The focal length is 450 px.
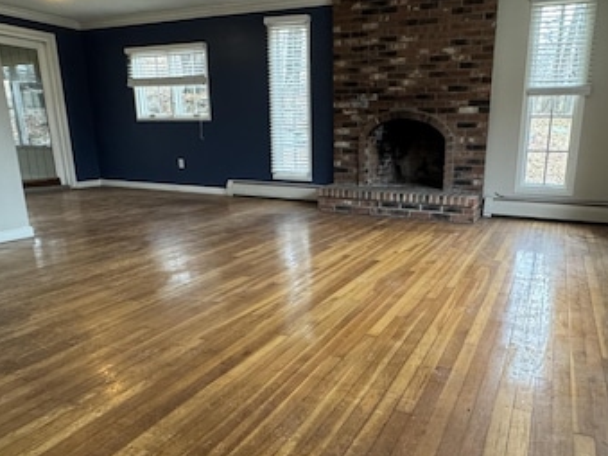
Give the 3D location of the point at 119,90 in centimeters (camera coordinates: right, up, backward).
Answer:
(-280, 212, -757)

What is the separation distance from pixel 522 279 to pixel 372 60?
136 inches

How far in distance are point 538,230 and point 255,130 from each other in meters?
3.97

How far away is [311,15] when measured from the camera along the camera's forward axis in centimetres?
569

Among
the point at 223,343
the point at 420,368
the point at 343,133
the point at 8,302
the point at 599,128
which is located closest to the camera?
the point at 420,368

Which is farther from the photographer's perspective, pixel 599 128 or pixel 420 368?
pixel 599 128

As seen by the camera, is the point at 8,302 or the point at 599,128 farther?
the point at 599,128

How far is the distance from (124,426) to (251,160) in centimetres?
527

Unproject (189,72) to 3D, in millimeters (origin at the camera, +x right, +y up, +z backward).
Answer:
(-1573, 2202, -6815)

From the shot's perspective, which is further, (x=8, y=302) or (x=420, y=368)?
(x=8, y=302)

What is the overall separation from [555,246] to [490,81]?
6.82 ft

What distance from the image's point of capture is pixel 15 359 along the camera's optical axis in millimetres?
2027

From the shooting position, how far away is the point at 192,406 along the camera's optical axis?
62.7 inches

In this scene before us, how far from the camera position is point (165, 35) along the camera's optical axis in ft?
22.7

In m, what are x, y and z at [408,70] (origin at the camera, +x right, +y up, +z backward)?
(1.23, 1.79, -5.09)

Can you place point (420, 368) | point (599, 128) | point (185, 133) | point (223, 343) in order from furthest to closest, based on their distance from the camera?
1. point (185, 133)
2. point (599, 128)
3. point (223, 343)
4. point (420, 368)

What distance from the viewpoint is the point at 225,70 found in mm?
6457

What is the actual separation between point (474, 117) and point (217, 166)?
3.75 metres

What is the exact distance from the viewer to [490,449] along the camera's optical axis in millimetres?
1257

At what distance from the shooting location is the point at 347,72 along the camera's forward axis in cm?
546

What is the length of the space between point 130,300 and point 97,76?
6.16m

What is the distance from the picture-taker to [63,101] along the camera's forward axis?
7.59 m

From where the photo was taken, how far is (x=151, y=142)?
7.44 metres
